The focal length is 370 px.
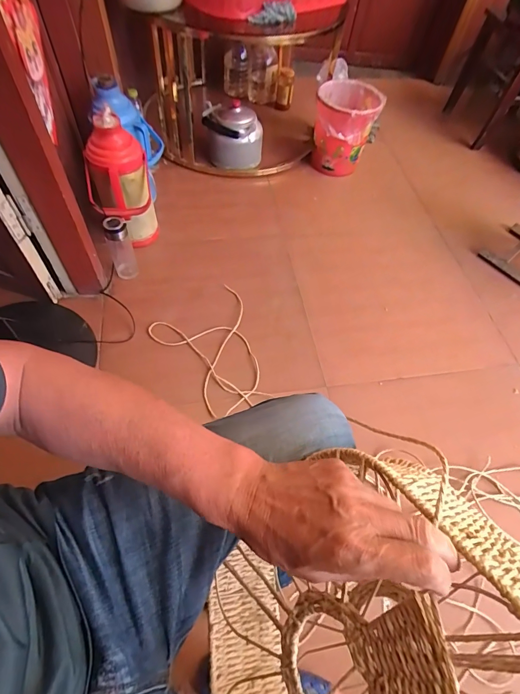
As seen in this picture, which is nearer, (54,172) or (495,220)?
(54,172)

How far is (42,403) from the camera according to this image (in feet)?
0.991

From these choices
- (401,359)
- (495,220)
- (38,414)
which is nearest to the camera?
(38,414)

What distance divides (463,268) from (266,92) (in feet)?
3.895

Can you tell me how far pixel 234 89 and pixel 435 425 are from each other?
66.15 inches

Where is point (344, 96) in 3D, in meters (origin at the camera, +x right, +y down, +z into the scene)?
(0.305, -0.908, 1.329)

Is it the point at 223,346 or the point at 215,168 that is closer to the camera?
the point at 223,346

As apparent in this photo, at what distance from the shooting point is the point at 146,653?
0.351 meters

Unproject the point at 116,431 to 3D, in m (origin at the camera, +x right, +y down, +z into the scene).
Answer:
(-0.119, 0.070, 0.305)

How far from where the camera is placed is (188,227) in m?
1.264

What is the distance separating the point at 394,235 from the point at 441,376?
56.2cm

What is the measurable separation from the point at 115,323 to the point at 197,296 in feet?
0.805

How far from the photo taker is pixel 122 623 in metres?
0.348

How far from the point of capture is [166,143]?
1.408 metres

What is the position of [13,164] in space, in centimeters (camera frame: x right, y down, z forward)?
(-49.9, -37.0, 74.1)

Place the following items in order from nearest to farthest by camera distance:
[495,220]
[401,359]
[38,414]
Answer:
[38,414], [401,359], [495,220]

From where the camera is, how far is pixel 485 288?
1.217 metres

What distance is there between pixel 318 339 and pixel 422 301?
39.5 cm

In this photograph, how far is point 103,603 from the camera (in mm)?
345

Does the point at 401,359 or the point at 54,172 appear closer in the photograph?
the point at 54,172

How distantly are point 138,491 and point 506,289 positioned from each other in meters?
1.301

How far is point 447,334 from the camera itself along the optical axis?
3.728 ft

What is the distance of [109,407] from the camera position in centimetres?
31.2
